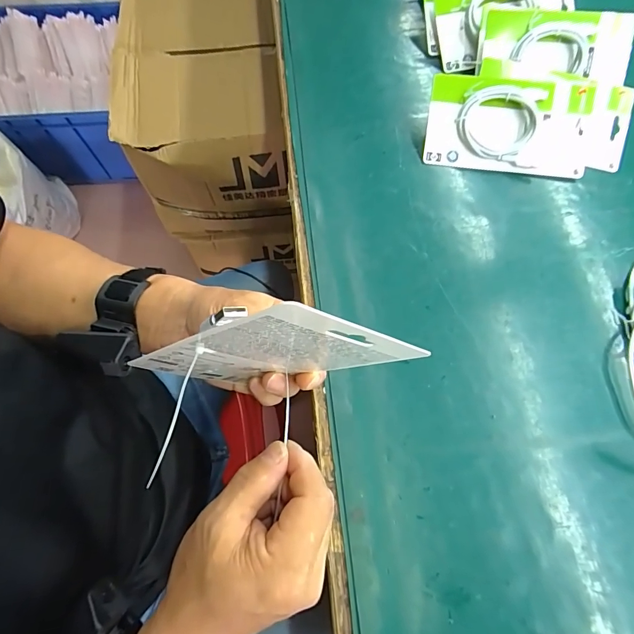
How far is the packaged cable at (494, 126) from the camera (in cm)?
43.4
